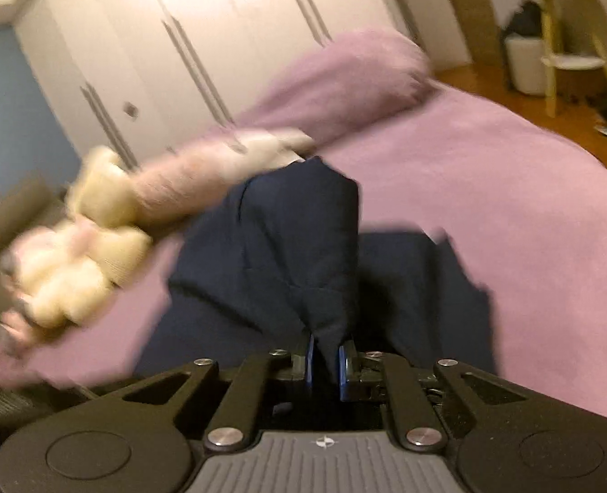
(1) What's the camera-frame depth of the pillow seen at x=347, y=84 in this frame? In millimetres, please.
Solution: 721 mm.
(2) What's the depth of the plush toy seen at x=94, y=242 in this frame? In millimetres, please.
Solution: 792 mm.
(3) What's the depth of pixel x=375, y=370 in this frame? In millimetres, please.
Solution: 96 mm.
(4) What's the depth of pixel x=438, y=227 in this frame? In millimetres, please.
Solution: 359 mm.
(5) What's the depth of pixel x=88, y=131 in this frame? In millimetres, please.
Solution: 2091 mm.
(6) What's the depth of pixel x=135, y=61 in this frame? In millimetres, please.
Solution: 1832 mm.
